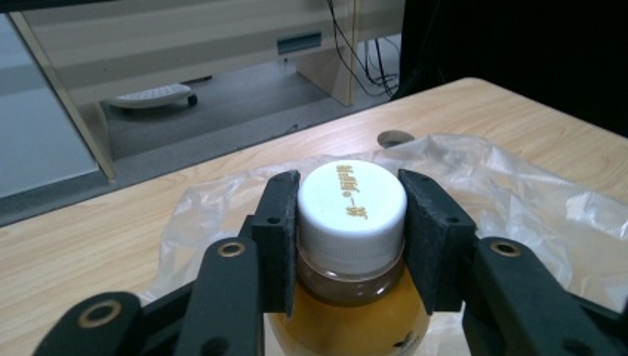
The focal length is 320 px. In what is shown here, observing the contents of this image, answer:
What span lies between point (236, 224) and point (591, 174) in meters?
0.390

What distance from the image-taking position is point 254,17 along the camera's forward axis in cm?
124.6

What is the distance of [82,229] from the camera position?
0.308 metres

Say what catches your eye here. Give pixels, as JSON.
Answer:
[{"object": "clear plastic bag", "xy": [510, 195]}]

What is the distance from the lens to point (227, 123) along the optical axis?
1612mm

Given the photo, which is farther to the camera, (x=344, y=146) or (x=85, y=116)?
(x=85, y=116)

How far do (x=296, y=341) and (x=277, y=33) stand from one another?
1409mm

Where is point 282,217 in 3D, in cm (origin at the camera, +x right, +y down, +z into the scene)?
(-0.7, 0.9, 7.4)

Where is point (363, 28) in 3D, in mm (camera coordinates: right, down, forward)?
(234, -708, 1522)

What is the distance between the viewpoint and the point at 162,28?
3.659ft

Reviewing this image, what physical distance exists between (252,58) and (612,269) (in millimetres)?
1333

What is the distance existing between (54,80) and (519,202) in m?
1.309

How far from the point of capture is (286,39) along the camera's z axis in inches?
53.59

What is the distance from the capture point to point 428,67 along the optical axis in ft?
4.519

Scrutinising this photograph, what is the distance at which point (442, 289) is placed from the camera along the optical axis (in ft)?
0.244

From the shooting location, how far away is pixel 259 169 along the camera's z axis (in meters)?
0.244

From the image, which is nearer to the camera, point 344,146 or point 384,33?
point 344,146
